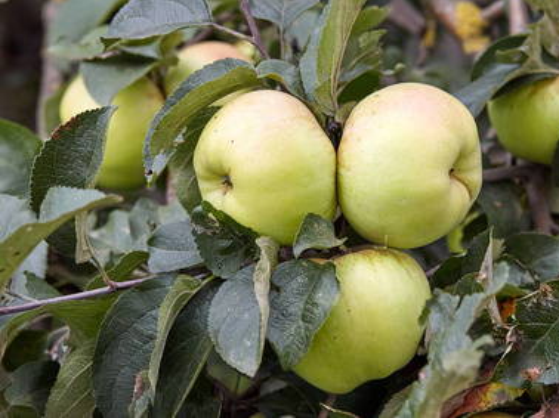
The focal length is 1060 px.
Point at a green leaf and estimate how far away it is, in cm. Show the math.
Position in the image: (70, 169)
Endpoints: (52, 245), (85, 112)
Apparent span = sqrt((85 - 52)**2 + (245 - 112)**2) = 137 px
True span ~ 6.8 cm
Distance from the camera = focal length * true span / apparent span = 1060 * 6.8 / 137 = 52.6 cm
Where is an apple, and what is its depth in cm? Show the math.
Position in the image: (408, 166)
Endpoints: (391, 245), (426, 84)
Apparent span = sqrt((426 - 391)**2 + (245 - 84)**2) = 165 px
True span ~ 7.8 cm
Distance from the camera = focal length * true span / apparent span = 1060 * 7.8 / 165 = 50.1 cm
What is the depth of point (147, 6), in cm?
55.2
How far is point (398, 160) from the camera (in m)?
0.49
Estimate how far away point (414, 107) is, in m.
0.50
